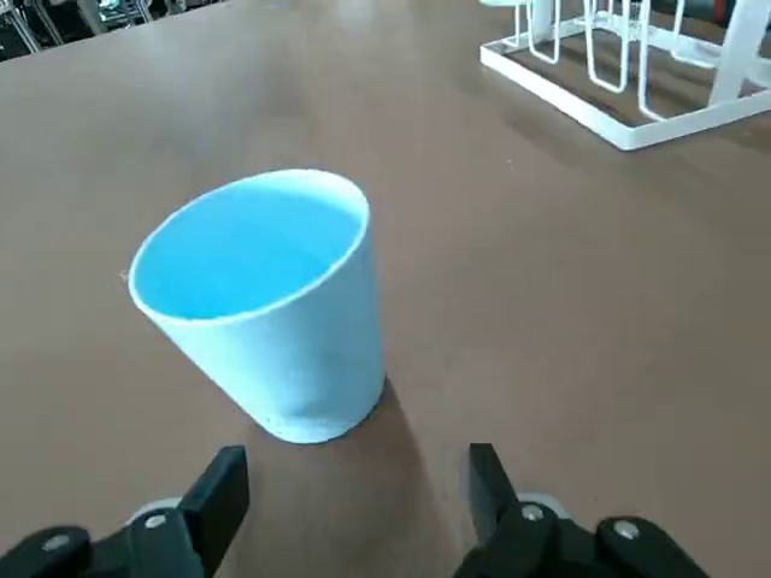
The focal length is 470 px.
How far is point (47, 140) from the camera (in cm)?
51.1
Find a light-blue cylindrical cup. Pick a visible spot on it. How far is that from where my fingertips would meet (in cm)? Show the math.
Where the fingertips would meet: pixel (361, 454), depth ≈ 15.6 cm
Light-blue cylindrical cup: pixel (283, 313), depth ≈ 12.1 cm
Forward = object depth - fingertip depth = 12.1 - 15.6 = -3.5 cm
Right of the fingertips ≈ -1.8 cm
Down from the fingertips ≈ -4.9 cm
Total distance = sqrt(forward^2 + right^2 + down^2) = sqrt((-3.5)^2 + (-1.8)^2 + (-4.9)^2) = 6.3 cm
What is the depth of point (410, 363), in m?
0.202
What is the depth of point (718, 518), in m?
0.139
